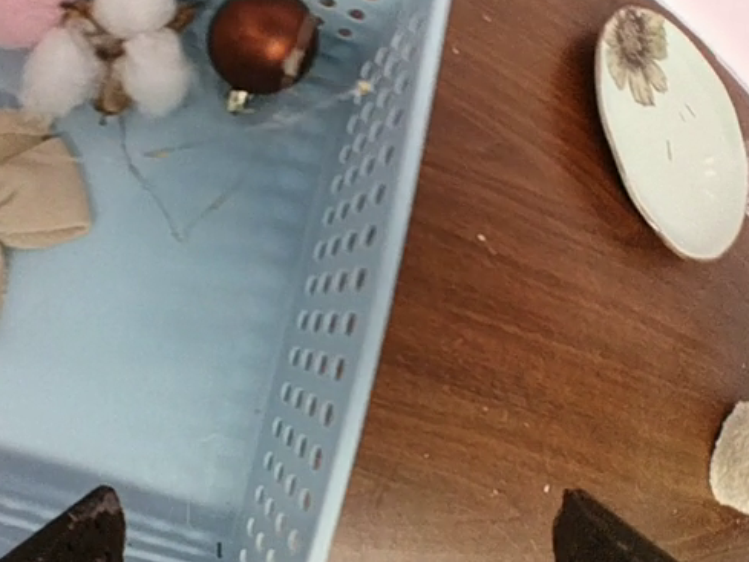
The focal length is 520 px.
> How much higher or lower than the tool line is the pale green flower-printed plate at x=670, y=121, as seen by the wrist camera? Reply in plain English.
The vertical component of the pale green flower-printed plate's offset from the gripper axis, in the wrist image, is 1.9 inches up.
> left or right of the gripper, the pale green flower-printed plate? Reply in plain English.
To grasp the pale green flower-printed plate, the jaws have to slide right.
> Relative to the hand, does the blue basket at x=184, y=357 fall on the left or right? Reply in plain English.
The lateral correction needed for the blue basket is to the left.
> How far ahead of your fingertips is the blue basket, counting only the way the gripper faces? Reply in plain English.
Along the gripper's pointing direction, the blue basket lies ahead of the fingertips by 4.3 inches.
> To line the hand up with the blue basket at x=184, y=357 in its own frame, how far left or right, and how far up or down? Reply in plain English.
In gripper coordinates, pointing the fingers straight at the blue basket at x=184, y=357 calls for a shift of 2.6 inches left and 1.5 inches down.
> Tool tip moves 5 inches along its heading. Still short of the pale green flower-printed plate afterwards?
yes
